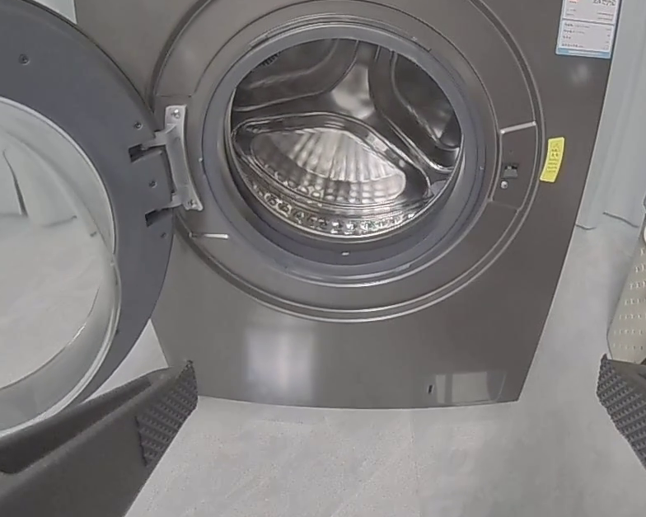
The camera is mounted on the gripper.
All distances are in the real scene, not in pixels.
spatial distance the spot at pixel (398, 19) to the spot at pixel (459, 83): 9.2 cm.
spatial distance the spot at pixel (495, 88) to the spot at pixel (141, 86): 38.9 cm.
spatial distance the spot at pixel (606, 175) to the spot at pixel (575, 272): 29.5 cm.
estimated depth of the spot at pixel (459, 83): 39.6 cm.
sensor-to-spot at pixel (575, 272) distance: 98.6 cm.
